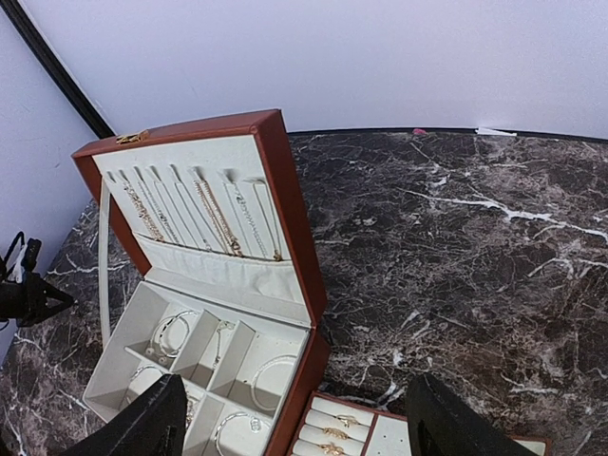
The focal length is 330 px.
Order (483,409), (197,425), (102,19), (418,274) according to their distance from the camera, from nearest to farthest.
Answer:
1. (483,409)
2. (197,425)
3. (418,274)
4. (102,19)

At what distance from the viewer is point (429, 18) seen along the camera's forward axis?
0.329 meters

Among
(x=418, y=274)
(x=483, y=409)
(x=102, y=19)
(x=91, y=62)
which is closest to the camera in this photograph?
(x=483, y=409)

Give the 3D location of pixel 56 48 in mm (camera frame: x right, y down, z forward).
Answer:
(-549, -413, 529)

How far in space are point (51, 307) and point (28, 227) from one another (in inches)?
11.48

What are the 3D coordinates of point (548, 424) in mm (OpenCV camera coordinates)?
(217, 168, 184)

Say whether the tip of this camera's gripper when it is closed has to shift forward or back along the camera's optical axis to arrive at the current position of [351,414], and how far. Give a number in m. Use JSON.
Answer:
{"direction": "forward", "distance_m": 0.146}

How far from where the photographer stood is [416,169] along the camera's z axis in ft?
1.323

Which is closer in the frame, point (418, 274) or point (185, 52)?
point (418, 274)

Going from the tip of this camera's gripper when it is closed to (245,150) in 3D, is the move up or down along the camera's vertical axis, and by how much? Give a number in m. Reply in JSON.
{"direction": "up", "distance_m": 0.100}

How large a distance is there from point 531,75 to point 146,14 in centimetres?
60.1

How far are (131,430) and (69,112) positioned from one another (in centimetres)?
84.6

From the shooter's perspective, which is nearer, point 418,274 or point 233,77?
point 418,274

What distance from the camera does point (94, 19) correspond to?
1.475 ft

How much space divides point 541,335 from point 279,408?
0.245 m

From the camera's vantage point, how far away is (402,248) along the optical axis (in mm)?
343

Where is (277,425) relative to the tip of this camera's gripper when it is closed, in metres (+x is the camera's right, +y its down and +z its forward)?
(-0.014, 0.100, 0.127)

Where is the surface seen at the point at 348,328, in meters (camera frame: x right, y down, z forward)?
(0.053, 0.099, 0.310)

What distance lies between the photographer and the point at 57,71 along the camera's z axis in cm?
56.6

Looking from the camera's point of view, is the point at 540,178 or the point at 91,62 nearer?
the point at 540,178

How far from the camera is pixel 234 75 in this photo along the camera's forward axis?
19.73 inches

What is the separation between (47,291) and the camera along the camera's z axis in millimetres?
422

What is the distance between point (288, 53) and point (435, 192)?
0.957 feet

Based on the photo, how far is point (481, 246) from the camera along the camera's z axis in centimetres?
30.9

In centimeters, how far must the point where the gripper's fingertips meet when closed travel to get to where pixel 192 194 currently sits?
19.1

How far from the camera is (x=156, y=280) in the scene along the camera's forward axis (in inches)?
13.82

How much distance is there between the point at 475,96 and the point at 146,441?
50.4 cm
